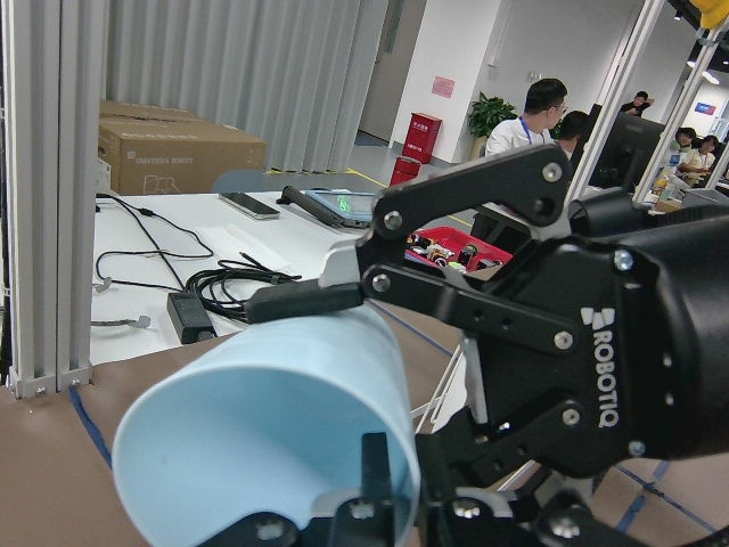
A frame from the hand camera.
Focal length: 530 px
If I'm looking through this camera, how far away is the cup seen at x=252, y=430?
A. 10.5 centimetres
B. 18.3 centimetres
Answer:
B
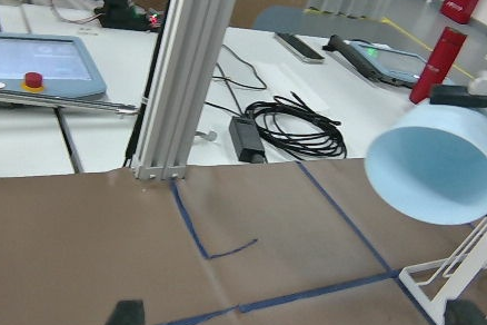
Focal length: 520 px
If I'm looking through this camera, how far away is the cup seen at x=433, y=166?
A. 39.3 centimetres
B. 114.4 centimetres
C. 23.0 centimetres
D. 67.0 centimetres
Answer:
A
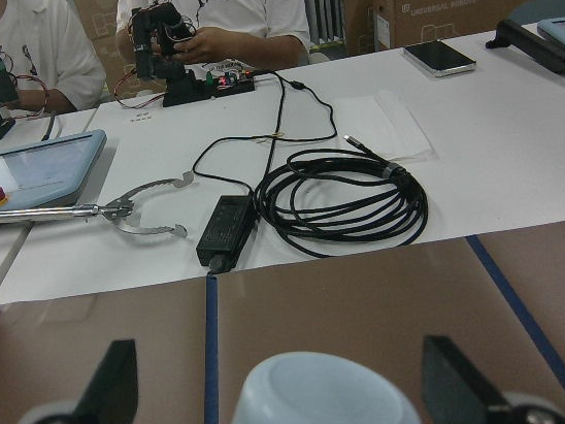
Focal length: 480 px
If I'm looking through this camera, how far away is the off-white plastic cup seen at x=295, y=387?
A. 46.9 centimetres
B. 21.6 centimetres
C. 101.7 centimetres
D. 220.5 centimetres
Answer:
B
